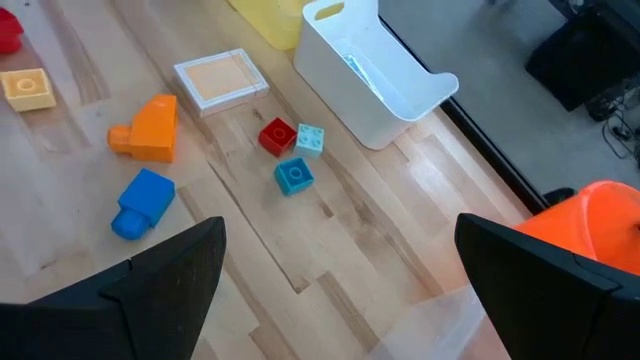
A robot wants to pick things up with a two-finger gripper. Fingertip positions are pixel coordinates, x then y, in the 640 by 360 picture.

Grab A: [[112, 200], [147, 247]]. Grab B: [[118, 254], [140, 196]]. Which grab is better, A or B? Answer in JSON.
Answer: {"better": "A", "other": "finger_hits_object"}

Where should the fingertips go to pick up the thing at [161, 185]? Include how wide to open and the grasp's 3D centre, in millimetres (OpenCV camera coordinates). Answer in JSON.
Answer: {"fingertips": [[115, 199], [171, 224]], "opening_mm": 55, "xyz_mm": [-163, 31, 302]}

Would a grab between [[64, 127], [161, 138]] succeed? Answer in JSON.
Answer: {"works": false, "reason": "finger_hits_object"}

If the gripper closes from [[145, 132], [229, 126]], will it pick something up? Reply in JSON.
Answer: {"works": false, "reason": "finger_hits_object"}

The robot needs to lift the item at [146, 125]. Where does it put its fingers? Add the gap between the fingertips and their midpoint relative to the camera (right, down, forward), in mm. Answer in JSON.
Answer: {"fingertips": [[97, 138], [189, 125]], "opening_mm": 87, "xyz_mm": [-180, -48, 336]}

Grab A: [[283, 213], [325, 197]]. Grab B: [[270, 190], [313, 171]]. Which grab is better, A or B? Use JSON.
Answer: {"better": "B", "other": "misses"}

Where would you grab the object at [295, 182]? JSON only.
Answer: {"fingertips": [[262, 185], [313, 165]]}

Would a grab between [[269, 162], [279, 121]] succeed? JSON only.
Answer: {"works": true}

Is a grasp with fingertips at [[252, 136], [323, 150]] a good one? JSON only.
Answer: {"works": true}

